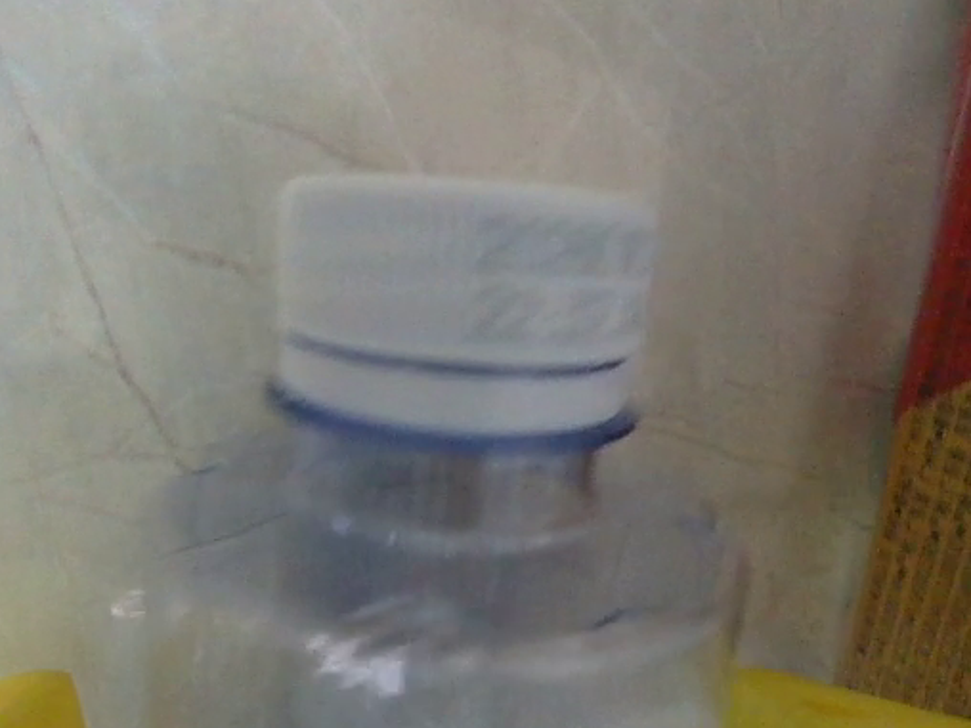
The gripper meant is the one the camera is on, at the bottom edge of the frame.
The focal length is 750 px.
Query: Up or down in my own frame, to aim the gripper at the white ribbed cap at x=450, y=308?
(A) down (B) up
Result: B
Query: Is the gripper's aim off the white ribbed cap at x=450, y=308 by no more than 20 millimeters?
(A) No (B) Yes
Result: A
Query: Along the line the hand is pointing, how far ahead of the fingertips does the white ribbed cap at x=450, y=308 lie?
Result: 0.5 inches
